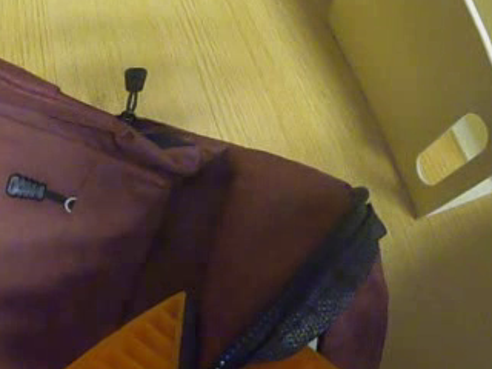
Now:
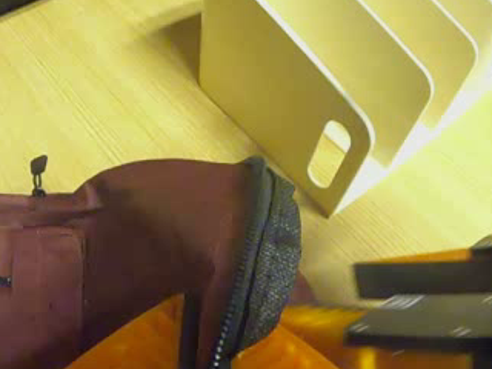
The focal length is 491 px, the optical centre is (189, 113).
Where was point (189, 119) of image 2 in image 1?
[303, 52]
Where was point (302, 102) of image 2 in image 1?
[443, 80]
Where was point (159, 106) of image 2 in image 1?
[273, 27]
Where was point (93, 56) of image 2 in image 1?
out of view
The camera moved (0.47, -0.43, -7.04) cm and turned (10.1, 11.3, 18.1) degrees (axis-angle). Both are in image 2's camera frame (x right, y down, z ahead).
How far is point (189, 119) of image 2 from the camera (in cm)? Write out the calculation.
In image 1: (303, 52)
Lens distortion: too large to triangulate
Depth ≈ 49.9 cm
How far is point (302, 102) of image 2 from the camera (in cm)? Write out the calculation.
In image 1: (443, 80)
Lens distortion: too large to triangulate
Depth ≈ 38.5 cm
